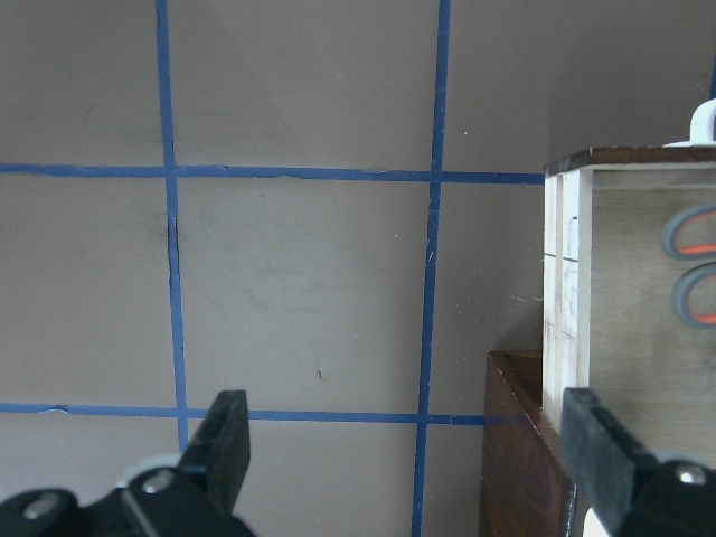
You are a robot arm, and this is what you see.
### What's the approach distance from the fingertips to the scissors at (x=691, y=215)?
approx. 0.220m

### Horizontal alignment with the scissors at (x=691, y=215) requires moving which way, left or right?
right

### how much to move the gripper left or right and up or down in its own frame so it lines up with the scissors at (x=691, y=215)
0.210m right, 0.032m up

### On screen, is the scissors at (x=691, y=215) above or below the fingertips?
above

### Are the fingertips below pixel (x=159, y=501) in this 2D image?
no

